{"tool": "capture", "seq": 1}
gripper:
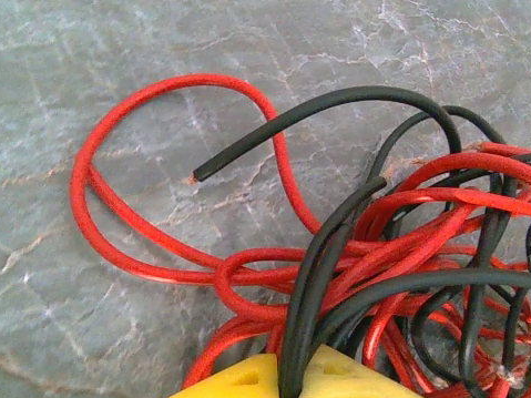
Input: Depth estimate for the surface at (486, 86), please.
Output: Estimated at 0.20 m.
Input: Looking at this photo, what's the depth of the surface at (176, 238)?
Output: 0.12 m from the camera.
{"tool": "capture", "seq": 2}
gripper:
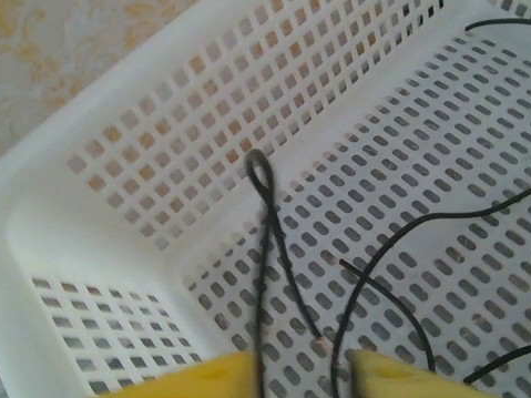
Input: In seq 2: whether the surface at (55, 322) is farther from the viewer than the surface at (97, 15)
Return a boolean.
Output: false
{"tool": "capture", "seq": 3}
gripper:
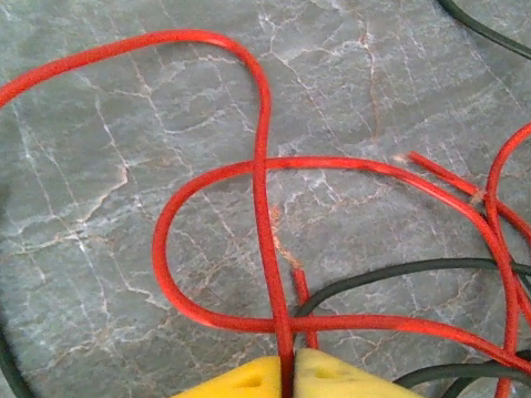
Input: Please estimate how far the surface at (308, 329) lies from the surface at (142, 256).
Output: My estimate is 0.05 m.
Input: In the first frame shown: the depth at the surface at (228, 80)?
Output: It's about 0.13 m away.
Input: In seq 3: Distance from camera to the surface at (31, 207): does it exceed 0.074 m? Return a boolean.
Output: true
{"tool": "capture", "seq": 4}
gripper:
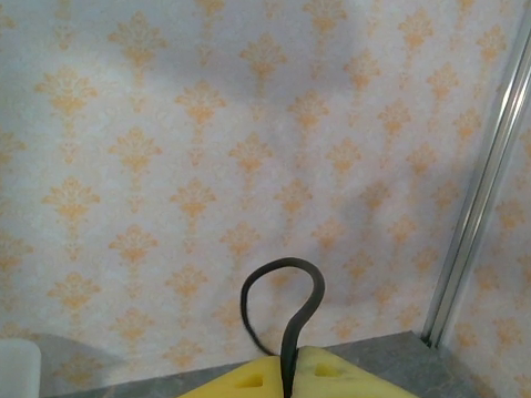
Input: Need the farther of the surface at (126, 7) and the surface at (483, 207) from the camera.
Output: Farther: the surface at (483, 207)
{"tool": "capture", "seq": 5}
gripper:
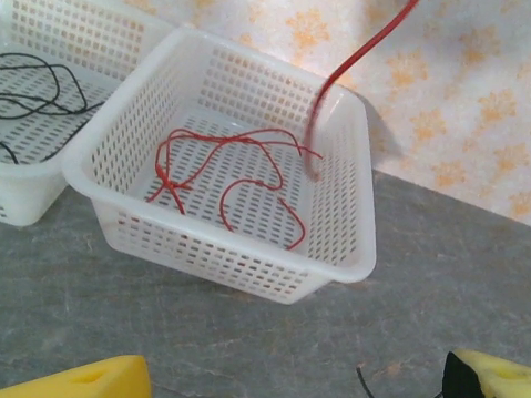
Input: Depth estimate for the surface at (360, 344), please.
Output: Roughly 0.43 m from the viewpoint.
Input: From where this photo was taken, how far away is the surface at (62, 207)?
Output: That's 0.44 m.
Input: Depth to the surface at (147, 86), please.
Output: That's 0.46 m.
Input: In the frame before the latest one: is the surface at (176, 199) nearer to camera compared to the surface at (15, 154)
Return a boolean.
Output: false
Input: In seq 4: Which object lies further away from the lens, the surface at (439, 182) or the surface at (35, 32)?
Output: It's the surface at (439, 182).
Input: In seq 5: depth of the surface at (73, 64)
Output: That's 0.60 m.
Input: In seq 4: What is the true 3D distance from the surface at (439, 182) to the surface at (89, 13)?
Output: It's about 0.56 m.
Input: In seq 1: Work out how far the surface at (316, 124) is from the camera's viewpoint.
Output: I'd say 0.15 m.
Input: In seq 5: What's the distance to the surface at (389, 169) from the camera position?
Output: The depth is 0.68 m.
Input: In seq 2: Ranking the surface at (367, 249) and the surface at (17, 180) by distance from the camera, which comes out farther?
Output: It would be the surface at (367, 249).
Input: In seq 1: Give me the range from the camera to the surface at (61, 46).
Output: Around 0.12 m.
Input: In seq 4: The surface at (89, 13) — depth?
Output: It's about 0.45 m away.
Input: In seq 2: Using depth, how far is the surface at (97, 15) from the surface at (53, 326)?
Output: Straight line: 0.14 m.
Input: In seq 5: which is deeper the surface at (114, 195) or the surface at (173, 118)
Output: My answer is the surface at (173, 118).
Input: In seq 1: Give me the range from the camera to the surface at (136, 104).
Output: I'd estimate 0.12 m.
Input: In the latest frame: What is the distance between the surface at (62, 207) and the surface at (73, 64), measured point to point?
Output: My estimate is 0.26 m.
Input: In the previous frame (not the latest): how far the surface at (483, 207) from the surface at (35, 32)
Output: Close to 0.68 m.
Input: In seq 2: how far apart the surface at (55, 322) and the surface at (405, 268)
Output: Just about 0.16 m.
